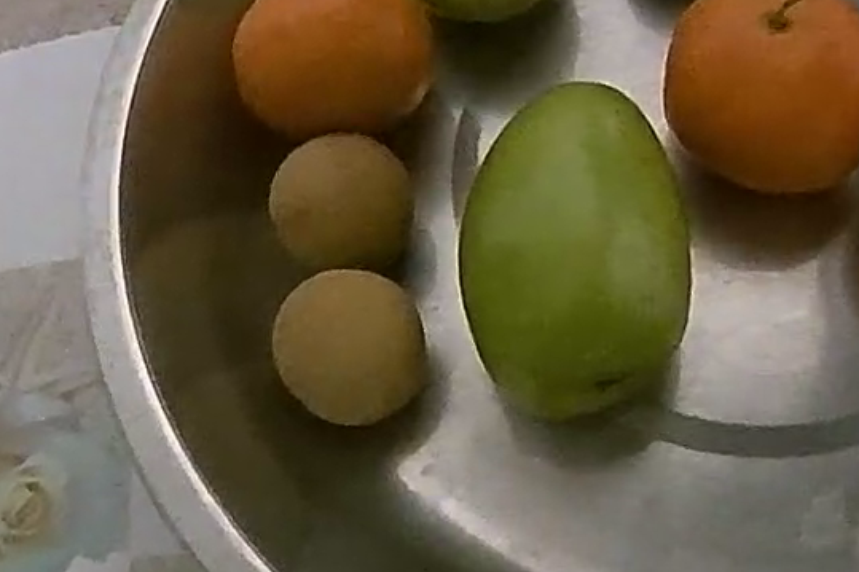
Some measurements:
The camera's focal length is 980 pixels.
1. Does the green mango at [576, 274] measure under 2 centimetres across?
No.
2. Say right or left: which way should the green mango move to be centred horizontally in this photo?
left
